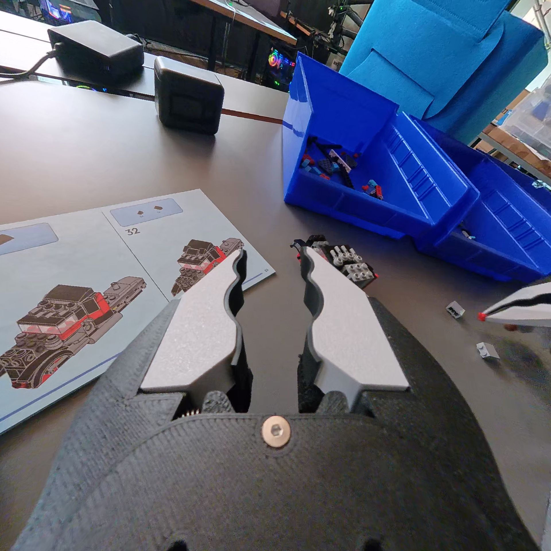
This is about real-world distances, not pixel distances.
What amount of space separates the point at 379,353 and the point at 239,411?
0.109 m

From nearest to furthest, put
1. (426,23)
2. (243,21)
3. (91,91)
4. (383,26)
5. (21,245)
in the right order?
1. (21,245)
2. (91,91)
3. (426,23)
4. (383,26)
5. (243,21)

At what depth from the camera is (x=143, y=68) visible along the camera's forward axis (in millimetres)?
371

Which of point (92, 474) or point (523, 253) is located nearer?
point (92, 474)

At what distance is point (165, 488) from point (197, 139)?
0.356 meters

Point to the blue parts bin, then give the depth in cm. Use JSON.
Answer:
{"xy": [372, 167], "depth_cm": 45.2}

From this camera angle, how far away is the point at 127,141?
25.3cm

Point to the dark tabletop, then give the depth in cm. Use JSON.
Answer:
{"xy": [89, 161], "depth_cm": 21.7}

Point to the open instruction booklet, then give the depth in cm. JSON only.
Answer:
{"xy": [89, 268], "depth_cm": 16.0}

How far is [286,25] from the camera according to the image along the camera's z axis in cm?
292.5

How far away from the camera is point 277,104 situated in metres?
0.507

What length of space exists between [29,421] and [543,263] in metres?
0.591

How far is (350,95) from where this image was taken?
1.384 feet

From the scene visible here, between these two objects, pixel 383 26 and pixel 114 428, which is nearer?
pixel 114 428

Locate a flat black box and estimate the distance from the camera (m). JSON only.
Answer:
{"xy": [95, 50], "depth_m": 0.287}

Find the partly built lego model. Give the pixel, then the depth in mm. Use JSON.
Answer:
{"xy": [343, 259], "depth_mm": 194}

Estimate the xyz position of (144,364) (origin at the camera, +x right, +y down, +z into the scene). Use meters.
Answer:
(-0.039, 0.027, 0.069)

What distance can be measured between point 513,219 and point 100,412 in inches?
23.50

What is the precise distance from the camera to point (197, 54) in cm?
272.1

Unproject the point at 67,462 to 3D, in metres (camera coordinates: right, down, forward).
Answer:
(-0.044, 0.040, 0.049)

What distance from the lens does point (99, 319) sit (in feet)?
0.473

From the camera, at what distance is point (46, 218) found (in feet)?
0.554
